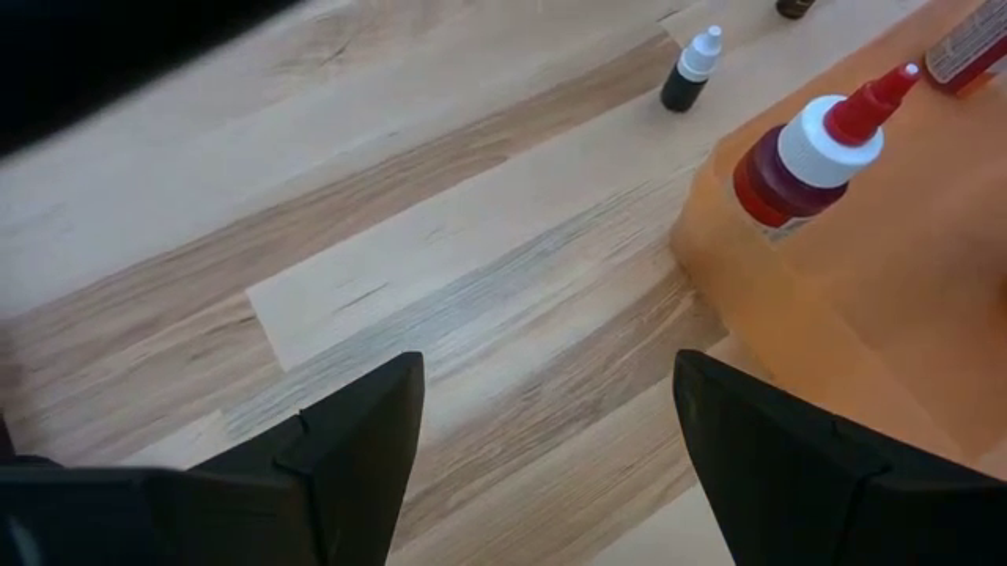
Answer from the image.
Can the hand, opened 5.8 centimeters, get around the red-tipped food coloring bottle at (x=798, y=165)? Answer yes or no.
Yes
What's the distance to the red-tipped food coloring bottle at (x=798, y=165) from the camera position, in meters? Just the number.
0.180
